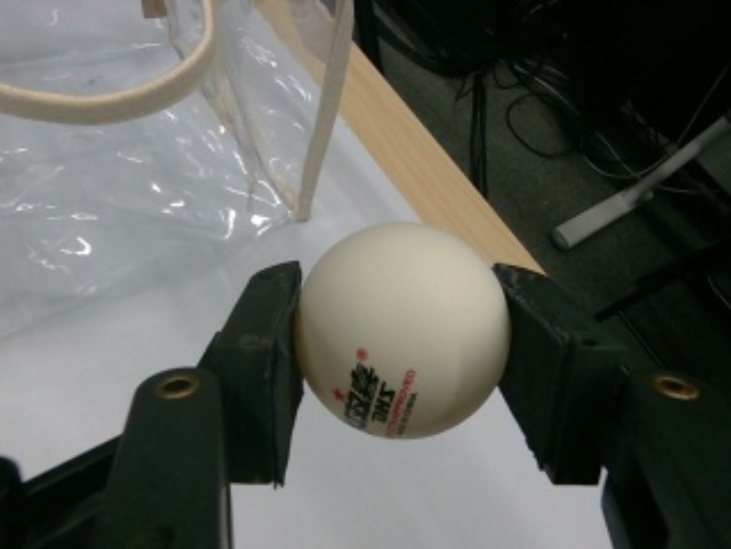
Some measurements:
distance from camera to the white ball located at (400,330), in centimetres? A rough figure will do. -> 8 centimetres
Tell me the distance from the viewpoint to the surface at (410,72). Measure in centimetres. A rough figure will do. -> 156 centimetres
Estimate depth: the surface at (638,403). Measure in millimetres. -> 64 millimetres
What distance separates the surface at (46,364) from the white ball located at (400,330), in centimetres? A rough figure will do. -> 27 centimetres
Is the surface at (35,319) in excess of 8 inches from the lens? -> yes
